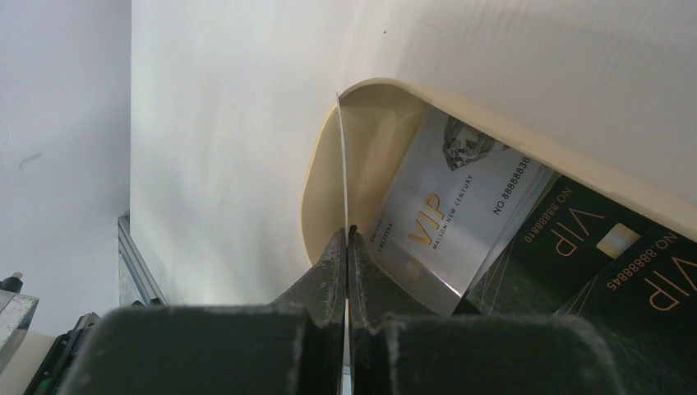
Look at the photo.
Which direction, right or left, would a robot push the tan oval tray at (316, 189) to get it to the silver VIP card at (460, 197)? right
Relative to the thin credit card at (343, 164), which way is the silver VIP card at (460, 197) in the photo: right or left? right
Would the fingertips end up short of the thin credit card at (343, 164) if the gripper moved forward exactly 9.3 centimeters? no
